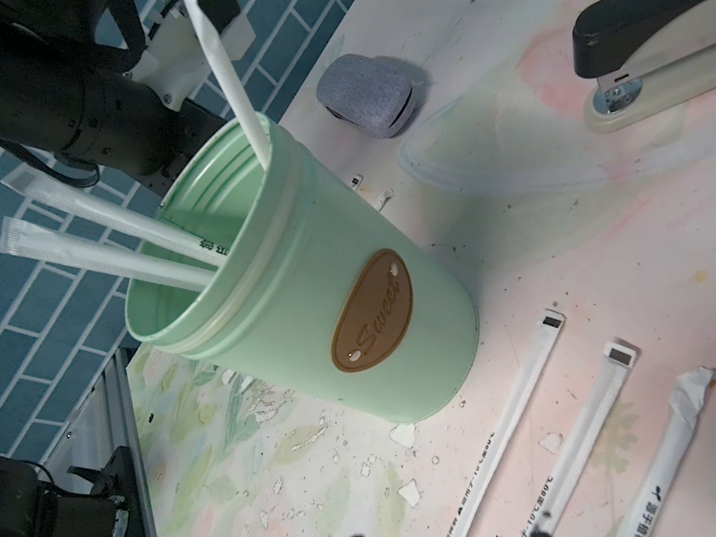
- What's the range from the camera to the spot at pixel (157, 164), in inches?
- around 12.3 in
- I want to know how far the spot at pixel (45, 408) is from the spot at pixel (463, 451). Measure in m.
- around 0.708 m
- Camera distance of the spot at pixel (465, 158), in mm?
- around 333 mm
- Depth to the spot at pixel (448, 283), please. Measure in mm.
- around 245 mm
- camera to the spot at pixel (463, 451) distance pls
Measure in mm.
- around 225 mm
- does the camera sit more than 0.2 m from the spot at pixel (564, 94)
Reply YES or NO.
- YES
